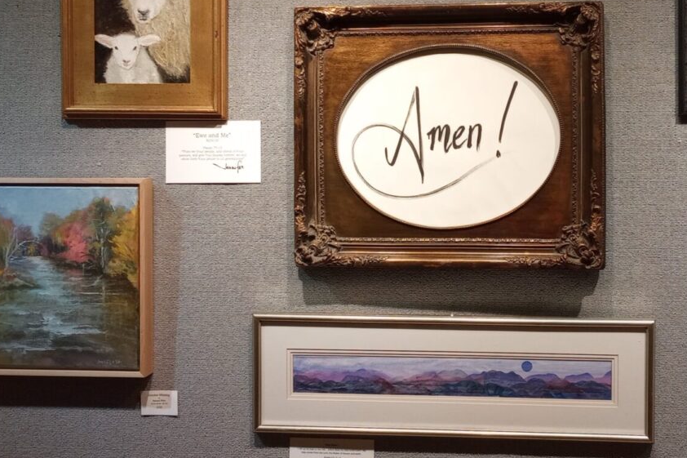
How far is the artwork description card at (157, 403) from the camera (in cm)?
213.8
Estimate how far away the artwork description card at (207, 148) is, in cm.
211.3
